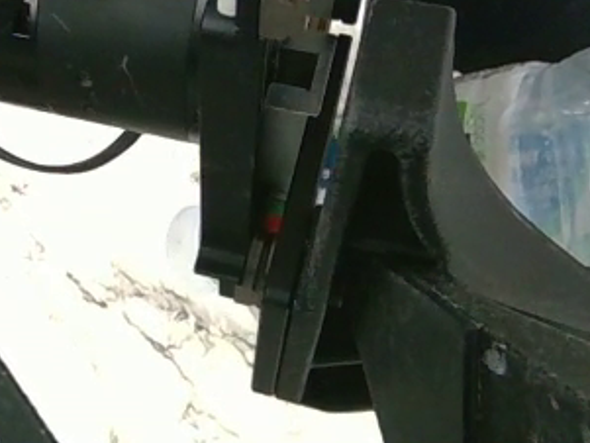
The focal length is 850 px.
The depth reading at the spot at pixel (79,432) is 15 inches.
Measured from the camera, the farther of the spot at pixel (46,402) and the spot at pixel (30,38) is the spot at pixel (46,402).
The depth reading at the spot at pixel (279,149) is 6 inches.
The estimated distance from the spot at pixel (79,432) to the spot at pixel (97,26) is 11 inches.
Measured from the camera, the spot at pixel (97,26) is 6 inches away.
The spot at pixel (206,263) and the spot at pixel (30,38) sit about 2 inches from each other.
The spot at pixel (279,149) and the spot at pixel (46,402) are 11 inches apart.
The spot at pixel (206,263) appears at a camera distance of 7 inches.
